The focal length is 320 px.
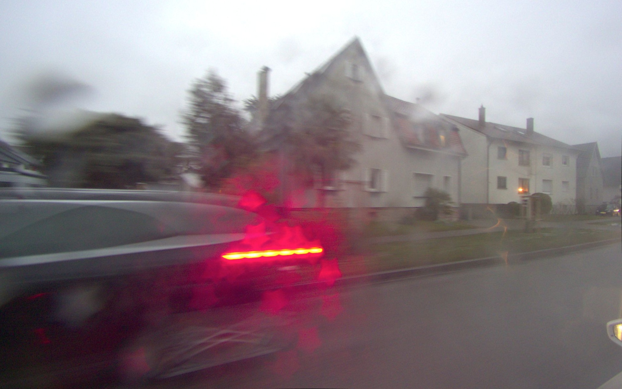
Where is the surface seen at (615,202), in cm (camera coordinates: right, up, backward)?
(4479, -79, -4736)

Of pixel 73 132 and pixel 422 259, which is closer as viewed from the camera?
pixel 422 259

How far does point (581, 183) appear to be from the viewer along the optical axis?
39.7 metres

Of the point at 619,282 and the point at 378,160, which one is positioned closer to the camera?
the point at 619,282

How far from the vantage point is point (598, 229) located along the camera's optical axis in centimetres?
1489

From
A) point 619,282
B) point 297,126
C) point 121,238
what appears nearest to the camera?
point 121,238

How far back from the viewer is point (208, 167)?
14047mm

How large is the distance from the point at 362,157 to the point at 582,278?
11.6 metres

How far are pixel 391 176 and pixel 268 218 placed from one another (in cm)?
1614

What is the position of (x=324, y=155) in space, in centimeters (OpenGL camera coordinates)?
(44, 154, -1223)

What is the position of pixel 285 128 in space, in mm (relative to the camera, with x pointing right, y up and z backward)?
(-1269, 3027, -14806)

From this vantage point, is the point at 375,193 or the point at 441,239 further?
the point at 375,193

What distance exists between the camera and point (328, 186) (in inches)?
627

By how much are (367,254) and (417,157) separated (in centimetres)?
1390

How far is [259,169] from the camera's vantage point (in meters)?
12.5

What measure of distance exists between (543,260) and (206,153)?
490 inches

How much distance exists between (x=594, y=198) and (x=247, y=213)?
179ft

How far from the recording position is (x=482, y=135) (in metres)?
30.3

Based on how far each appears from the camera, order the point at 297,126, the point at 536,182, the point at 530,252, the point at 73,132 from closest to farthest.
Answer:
the point at 73,132 → the point at 530,252 → the point at 297,126 → the point at 536,182

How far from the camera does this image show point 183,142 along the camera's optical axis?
11687mm

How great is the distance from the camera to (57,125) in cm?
882

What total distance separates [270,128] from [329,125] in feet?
13.3

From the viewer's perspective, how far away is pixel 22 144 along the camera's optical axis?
8549mm
